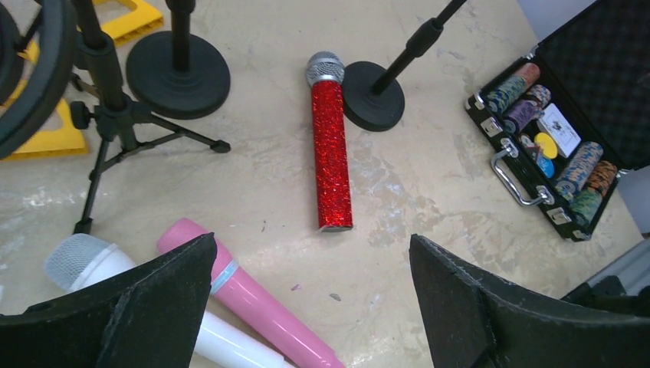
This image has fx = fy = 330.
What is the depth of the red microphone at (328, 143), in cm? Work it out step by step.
True span ≈ 22.6 cm
Endpoints: (324, 51), (333, 232)
Apparent span = √((333 − 324)² + (232 − 51)²) = 181 px
Distance from the camera = focal length × true span ÷ apparent span = 330 × 22.6 ÷ 181 = 41.2 cm
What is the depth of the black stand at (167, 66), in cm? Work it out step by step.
True span ≈ 10.5 cm
Endpoints: (129, 86), (211, 45)
Apparent span = √((211 − 129)² + (86 − 45)²) = 92 px
Distance from the camera = focal length × true span ÷ apparent span = 330 × 10.5 ÷ 92 = 37.7 cm
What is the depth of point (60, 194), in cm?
29.9
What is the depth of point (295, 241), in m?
0.372
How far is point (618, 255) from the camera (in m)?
0.604
